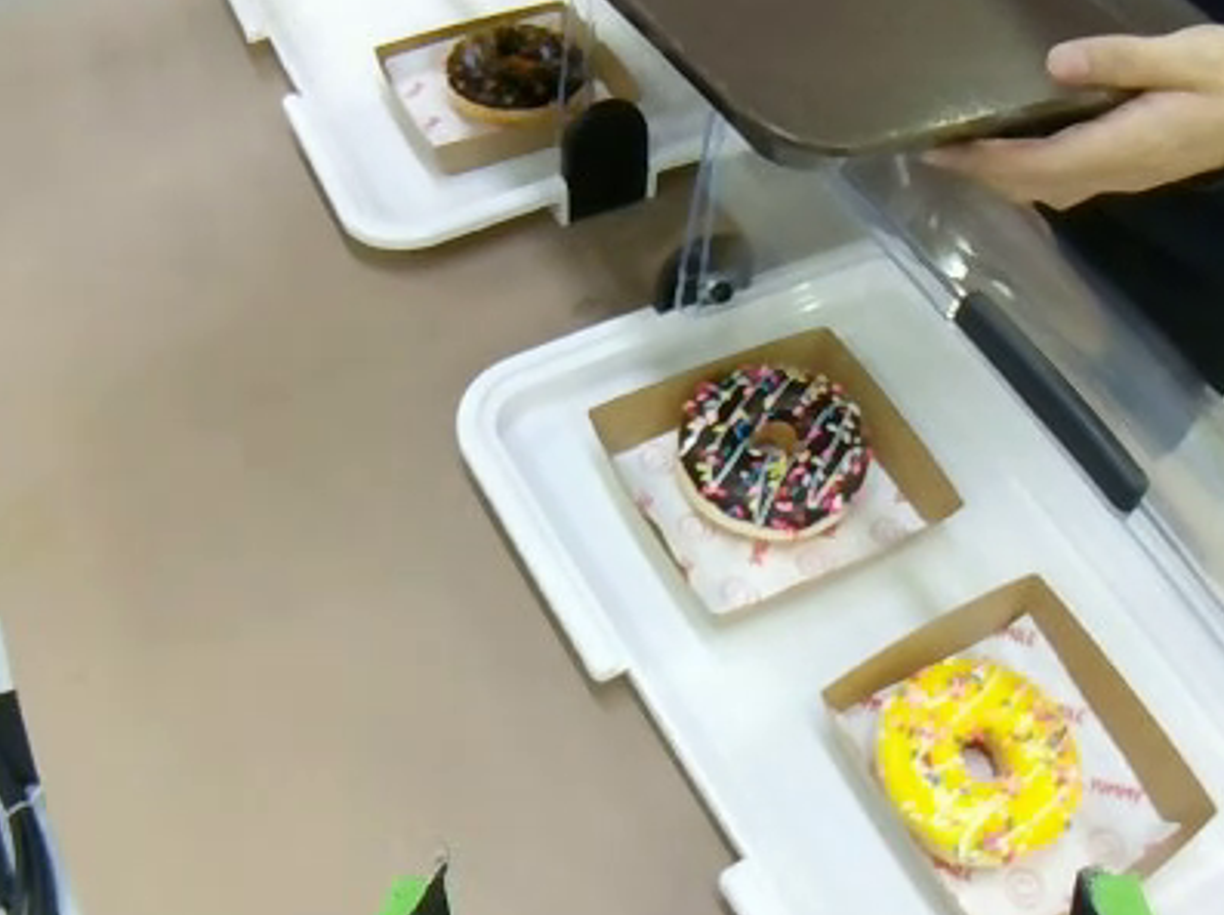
> i wonder if the sprinkled donut at pixel (x=775, y=457) is wider than 19 centimetres
nope
> What's the range from the camera to the sprinkled donut at pixel (x=775, y=457)? Round it. Tell me briefly.
Looks like 53 centimetres.
> What depth would a depth sensor at the camera report for the yellow donut at pixel (x=960, y=707)? Round it. Answer in a sentence.
The depth is 47 centimetres.
> distance from camera to the cardboard box at pixel (x=1034, y=882)? Round it. Answer in a sentence.
The camera is 46 centimetres from the cardboard box at pixel (x=1034, y=882).
